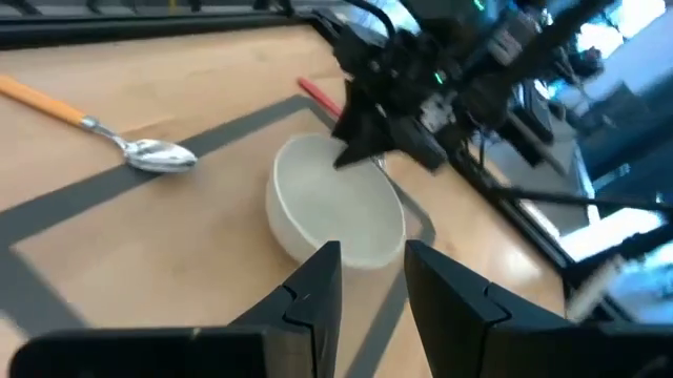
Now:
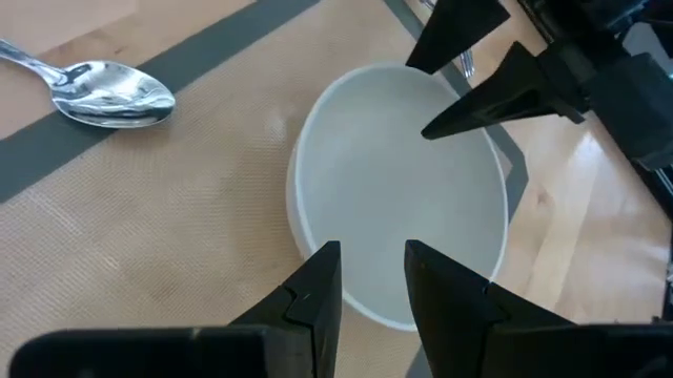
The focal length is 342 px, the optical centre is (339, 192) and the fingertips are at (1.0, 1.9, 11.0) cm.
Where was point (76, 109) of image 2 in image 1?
[138, 161]
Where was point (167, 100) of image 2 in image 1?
[193, 158]
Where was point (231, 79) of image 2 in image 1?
[230, 154]
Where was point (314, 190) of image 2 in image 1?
[293, 208]
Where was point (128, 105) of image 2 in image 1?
[169, 160]
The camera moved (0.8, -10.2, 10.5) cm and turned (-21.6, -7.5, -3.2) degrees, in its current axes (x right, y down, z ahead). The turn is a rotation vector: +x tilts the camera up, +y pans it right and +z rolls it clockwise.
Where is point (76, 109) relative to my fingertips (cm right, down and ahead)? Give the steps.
Match in image 1: (138, 161)
Lens distortion: small
Corrected for the turn = (138, 161) rotated by (21.6, 7.5, 3.2) degrees = (181, 16)
Shift in x = 181 - 76 = 105 px
Pixels from centre = 181 - 339 = -158 px
Depth = (focal length × move right - pixels from centre × move ahead) / shift = (342 × 0.8 - (-158) × 10.5) / 105 = (273.6 - (-1659)) / 105 = 1932.6 / 105 = 18.4 cm
Right of the camera ≈ -14.4 cm
Down from the camera ≈ -4.5 cm
Offset = (right, down, depth) - fingertips = (-14.4, -4.5, 18.4) - (1.0, 1.9, 11.0) = (-15.4, -6.4, 7.4) cm
Between the fingers? no
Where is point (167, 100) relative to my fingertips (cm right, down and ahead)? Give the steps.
Match in image 1: (193, 158)
Lens distortion: small
Corrected for the turn = (193, 158) rotated by (21.6, 7.5, 3.2) degrees = (236, 13)
Shift in y = 13 - 100 = -87 px
Pixels from centre = 13 - 192 = -179 px
Depth = (focal length × move down - pixels from centre × move ahead) / shift = (342 × (-10.2) - (-179) × 10.5) / (-87) = (-3488.4 - (-1879.5)) / (-87) = -1608.9 / (-87) = 18.5 cm
Right of the camera ≈ -9.4 cm
Down from the camera ≈ -5.1 cm
Offset = (right, down, depth) - fingertips = (-9.4, -5.1, 18.5) - (1.0, 1.9, 11.0) = (-10.4, -7.0, 7.5) cm
Between the fingers? no
